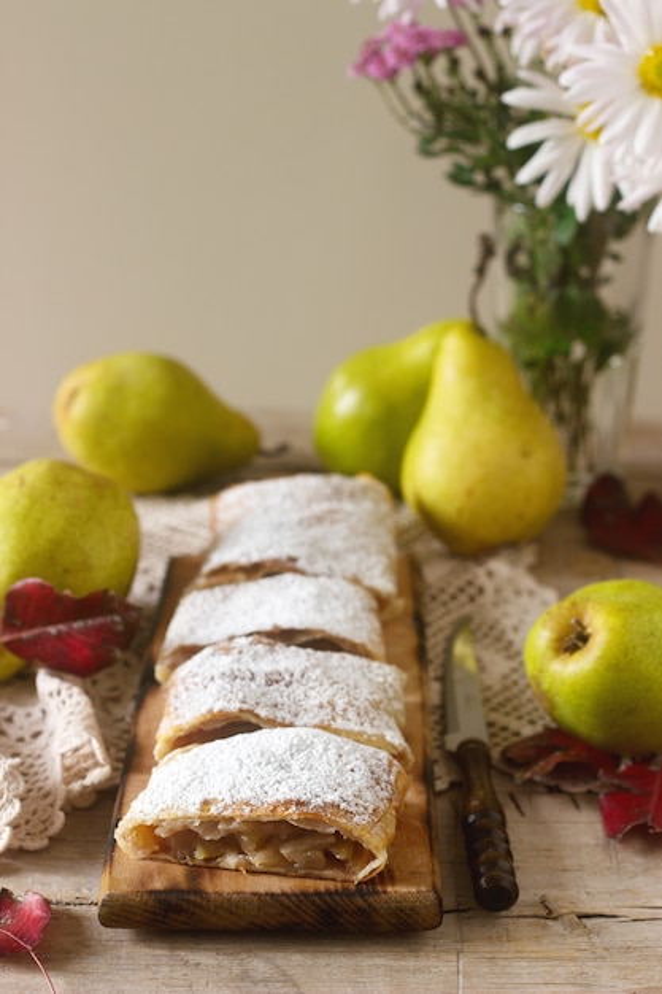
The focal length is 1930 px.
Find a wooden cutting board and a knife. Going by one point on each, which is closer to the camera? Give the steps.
Wooden cutting board: pixel (273, 891), depth ≈ 68.8 cm
Knife: pixel (475, 777), depth ≈ 76.3 cm
Depths: 68.8 < 76.3
Answer: wooden cutting board
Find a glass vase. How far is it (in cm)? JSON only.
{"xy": [573, 323], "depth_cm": 98.7}
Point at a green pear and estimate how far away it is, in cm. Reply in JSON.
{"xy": [481, 450], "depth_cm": 96.0}
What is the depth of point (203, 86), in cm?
135.2
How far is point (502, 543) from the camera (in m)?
0.978
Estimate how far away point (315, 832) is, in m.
0.703
